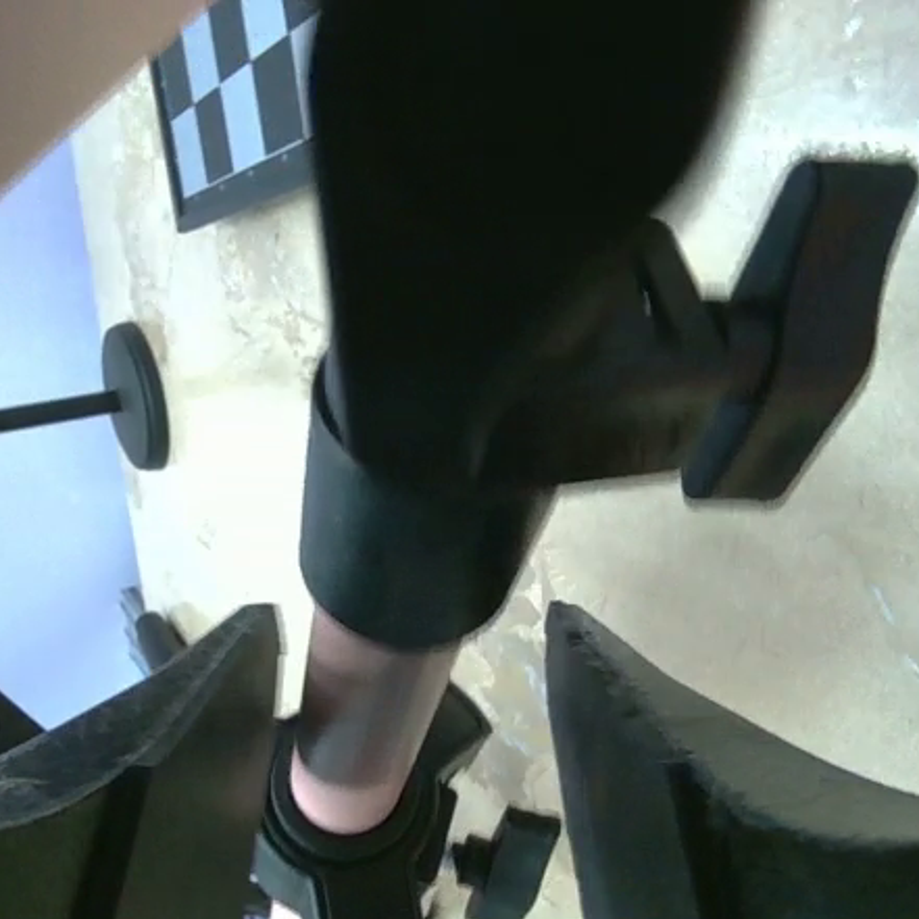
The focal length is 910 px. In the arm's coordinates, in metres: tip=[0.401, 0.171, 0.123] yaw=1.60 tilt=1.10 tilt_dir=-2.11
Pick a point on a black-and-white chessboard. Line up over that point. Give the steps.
Black-and-white chessboard: pixel (232, 73)
Spot straight below the gripper: (827, 550)
Gap right in the image ≈ -0.267 m
Gap up in the image ≈ 0.128 m
Image right, in the arm's axes = (cos(yaw), sin(yaw)) = (cos(1.60), sin(1.60)) = (-0.029, 1.000)
Image up, in the arm's axes = (-sin(yaw), cos(yaw)) = (-1.000, -0.029)
Move = gap right × image right + gap up × image up = -0.267 × (-0.029, 1.000) + 0.128 × (-1.000, -0.029) = (-0.120, -0.271) m
Goal = tip + move = (0.401, 0.171) + (-0.120, -0.271) = (0.281, -0.100) m
Distance to move = √((-0.120)² + (-0.271)²) = 0.296 m
Already lined up (within 0.02 m)? 0.296 ≥ 0.02, so no
